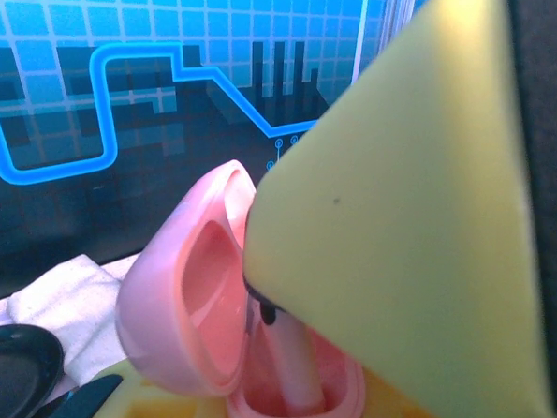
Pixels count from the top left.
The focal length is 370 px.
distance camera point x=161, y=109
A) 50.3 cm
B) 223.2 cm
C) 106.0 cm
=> A
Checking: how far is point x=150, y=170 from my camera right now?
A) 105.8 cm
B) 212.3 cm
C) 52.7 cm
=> C
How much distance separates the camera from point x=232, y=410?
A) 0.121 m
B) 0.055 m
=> B
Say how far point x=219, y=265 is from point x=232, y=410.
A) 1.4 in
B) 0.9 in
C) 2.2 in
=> B
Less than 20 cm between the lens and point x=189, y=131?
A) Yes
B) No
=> B
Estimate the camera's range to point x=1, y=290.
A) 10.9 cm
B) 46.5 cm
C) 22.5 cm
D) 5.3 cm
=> B
